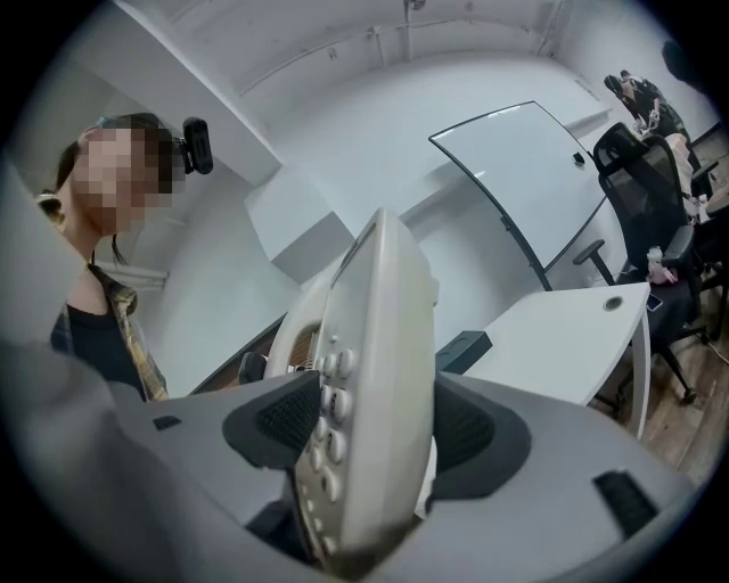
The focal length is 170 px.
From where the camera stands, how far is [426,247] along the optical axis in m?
0.973

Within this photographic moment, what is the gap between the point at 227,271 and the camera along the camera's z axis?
1.086m

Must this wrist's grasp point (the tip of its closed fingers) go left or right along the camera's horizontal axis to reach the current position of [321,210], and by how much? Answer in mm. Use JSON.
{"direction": "left", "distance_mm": 201}

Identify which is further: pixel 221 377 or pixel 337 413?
pixel 221 377

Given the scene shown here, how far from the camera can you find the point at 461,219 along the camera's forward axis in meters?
0.939

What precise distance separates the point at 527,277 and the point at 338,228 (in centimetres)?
116.6

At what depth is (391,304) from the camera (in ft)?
0.267

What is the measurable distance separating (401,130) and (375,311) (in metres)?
1.353

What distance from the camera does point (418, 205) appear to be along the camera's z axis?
34.38 inches

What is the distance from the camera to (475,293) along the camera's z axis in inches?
35.90

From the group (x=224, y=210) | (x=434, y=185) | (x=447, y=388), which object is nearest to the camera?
(x=447, y=388)

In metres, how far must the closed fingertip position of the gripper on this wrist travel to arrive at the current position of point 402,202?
0.932

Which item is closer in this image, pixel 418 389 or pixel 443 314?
pixel 418 389

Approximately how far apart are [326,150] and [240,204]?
777 mm

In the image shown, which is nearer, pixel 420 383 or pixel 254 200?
pixel 420 383

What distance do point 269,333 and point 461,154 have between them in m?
1.603

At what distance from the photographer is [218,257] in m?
1.118

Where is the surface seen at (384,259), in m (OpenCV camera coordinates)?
(0.010, -0.015, 0.093)

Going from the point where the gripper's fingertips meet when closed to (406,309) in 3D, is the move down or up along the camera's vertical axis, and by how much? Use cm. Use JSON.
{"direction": "up", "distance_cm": 4.2}

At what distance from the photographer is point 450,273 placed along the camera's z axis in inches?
37.12

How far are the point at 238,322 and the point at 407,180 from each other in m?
1.417

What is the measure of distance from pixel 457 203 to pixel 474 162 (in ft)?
0.966

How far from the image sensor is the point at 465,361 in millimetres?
535

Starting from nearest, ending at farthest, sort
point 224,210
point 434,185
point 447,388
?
point 447,388
point 434,185
point 224,210

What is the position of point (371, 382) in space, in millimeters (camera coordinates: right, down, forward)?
(2, 38, 64)

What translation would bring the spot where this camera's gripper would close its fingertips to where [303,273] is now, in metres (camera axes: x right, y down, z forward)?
(-0.323, -0.122, 0.766)

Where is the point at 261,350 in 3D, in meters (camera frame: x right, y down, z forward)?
(-0.778, 0.468, 1.122)
